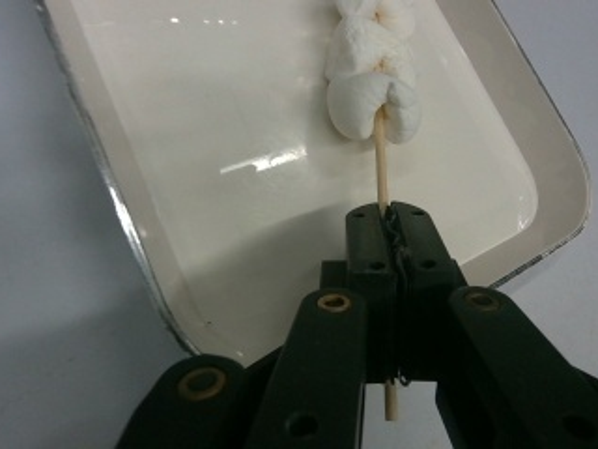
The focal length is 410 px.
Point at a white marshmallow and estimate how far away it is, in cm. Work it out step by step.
Pixel: (357, 94)
Edge pixels: (329, 108), (419, 108)
Size in pixels = 419 − 329 = 90 px
Actual size ≈ 2.3 cm
Distance = focal length × actual size ÷ size in pixels = 410 × 2.3 ÷ 90 = 10.5 cm
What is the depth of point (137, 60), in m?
0.112
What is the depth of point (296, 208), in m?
0.117
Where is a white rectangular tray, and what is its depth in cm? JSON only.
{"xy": [236, 174], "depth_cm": 11.3}
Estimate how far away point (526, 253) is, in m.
0.139
